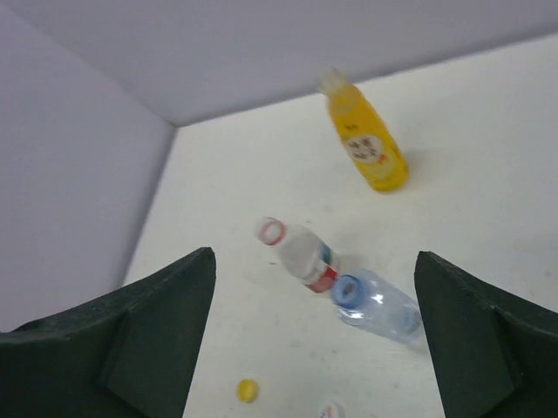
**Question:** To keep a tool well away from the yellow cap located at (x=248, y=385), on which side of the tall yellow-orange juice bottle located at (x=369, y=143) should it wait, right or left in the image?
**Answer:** right

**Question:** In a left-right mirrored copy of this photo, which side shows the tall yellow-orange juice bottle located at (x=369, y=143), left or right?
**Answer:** left

